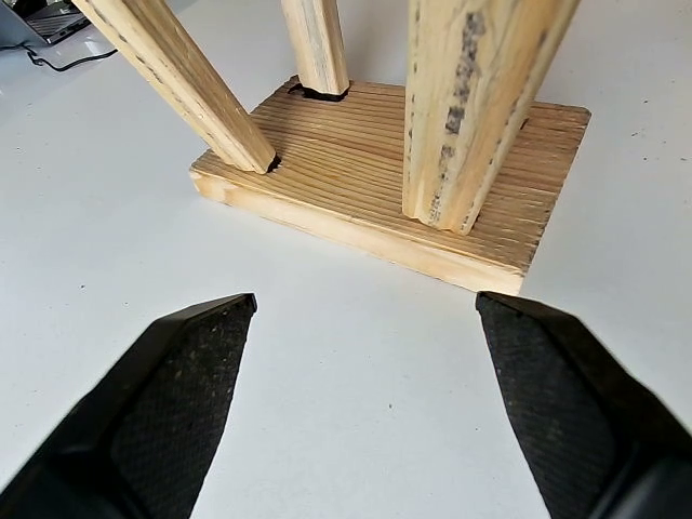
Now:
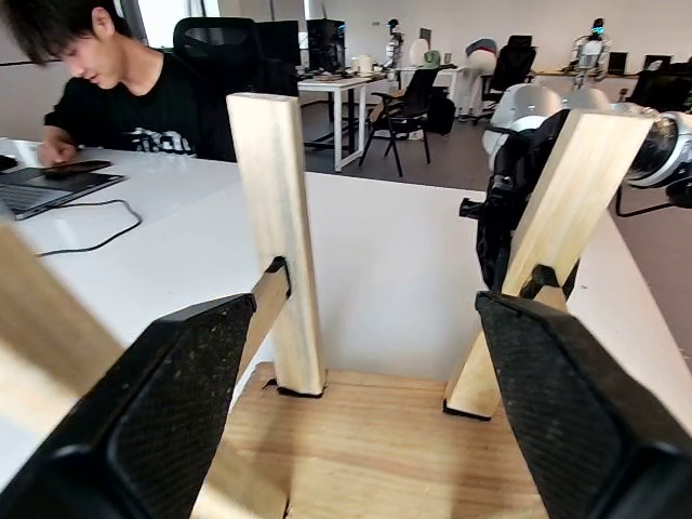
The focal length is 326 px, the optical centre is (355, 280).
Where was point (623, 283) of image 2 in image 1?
out of view
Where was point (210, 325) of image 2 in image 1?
on the gripper
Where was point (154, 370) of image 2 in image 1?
on the gripper
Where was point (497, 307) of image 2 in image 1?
on the gripper
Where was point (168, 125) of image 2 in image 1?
out of view
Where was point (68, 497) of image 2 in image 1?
on the gripper
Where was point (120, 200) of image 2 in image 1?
hidden
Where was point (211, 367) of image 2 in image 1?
on the gripper
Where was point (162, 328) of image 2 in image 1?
on the gripper
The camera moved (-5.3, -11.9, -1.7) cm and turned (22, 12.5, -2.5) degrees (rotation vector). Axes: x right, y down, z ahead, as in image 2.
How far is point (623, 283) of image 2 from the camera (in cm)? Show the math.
In image 1: out of view, so can't triangulate
Depth by eye ≈ 43.0 cm
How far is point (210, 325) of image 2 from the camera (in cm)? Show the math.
In image 1: it moves with the camera, so can't triangulate
Depth by eye ≈ 7.4 cm
